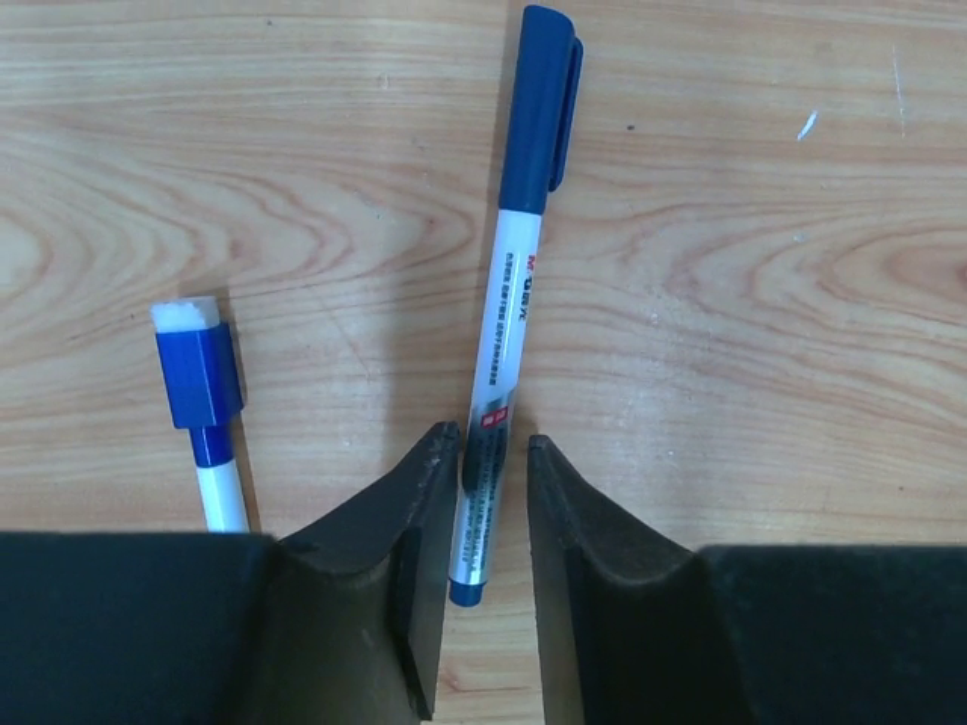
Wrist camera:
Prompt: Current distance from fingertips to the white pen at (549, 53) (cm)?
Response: 9.0 centimetres

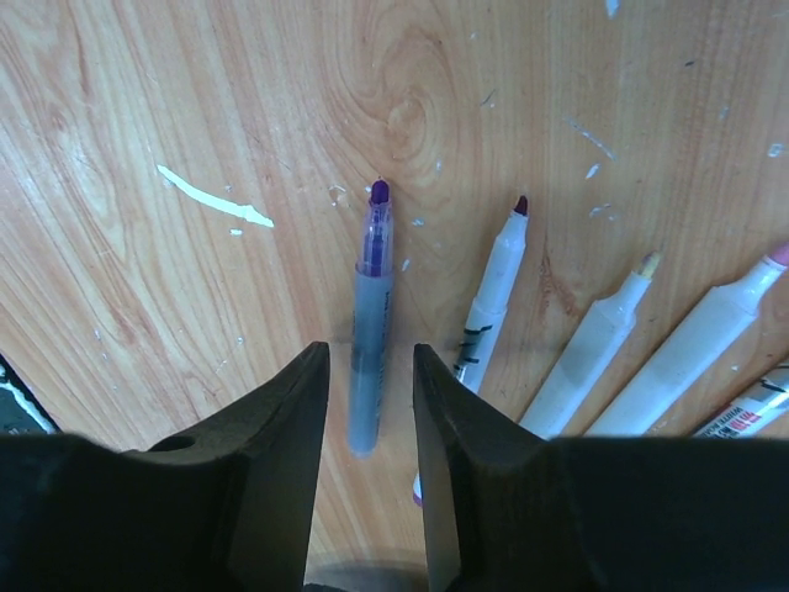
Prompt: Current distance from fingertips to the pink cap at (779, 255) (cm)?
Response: 11.2 centimetres

